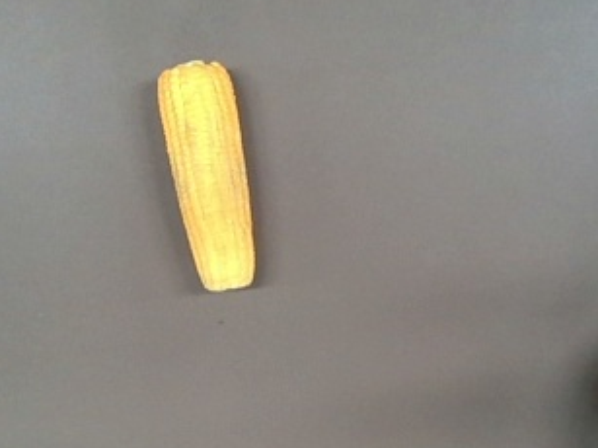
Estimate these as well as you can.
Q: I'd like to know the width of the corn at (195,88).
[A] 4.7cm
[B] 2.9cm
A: [A] 4.7cm
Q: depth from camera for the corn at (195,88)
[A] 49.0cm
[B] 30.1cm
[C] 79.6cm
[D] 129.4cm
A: [A] 49.0cm
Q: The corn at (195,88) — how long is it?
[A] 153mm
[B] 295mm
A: [A] 153mm
